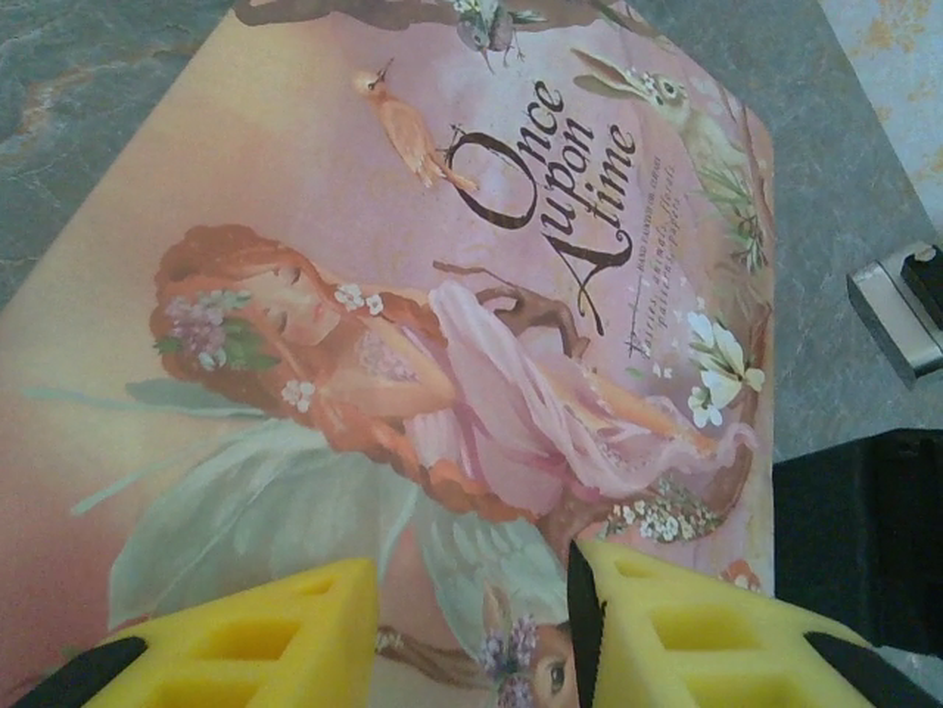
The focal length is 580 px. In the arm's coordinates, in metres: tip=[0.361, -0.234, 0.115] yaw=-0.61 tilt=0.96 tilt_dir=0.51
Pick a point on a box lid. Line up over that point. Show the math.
Box lid: pixel (444, 295)
Where the gripper would land: (428, 571)
Offset right in the picture: about 0.003 m
Offset up in the picture: about 0.057 m
Picture right, in the arm's axes = (cos(yaw), sin(yaw)) = (cos(-0.61), sin(-0.61)) = (0.820, -0.573)
Picture up, in the arm's axes = (-sin(yaw), cos(yaw)) = (0.573, 0.820)
Move = offset right * picture right + offset up * picture up = 0.003 * (0.820, -0.573) + 0.057 * (0.573, 0.820) = (0.035, 0.045) m
Target = tip + move = (0.361, -0.234) + (0.035, 0.045) = (0.396, -0.189) m
Length of the move = sqrt(0.035^2 + 0.045^2) = 0.057 m
Lined up already (within 0.02 m)? 0.057 >= 0.02, so no
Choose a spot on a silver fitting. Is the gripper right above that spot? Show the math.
Silver fitting: pixel (898, 313)
Where the gripper would land: (428, 571)
Offset right in the picture: about 0.155 m
Offset up in the picture: about 0.079 m
Picture right, in the arm's axes = (cos(yaw), sin(yaw)) = (cos(-0.61), sin(-0.61)) = (0.820, -0.573)
Picture up, in the arm's axes = (-sin(yaw), cos(yaw)) = (0.573, 0.820)
Move = offset right * picture right + offset up * picture up = 0.155 * (0.820, -0.573) + 0.079 * (0.573, 0.820) = (0.172, -0.024) m
Target = tip + move = (0.361, -0.234) + (0.172, -0.024) = (0.533, -0.258) m
Length of the move = sqrt(0.172^2 + (-0.024)^2) = 0.174 m
Lined up (within 0.02 m)? 0.174 >= 0.02, so no
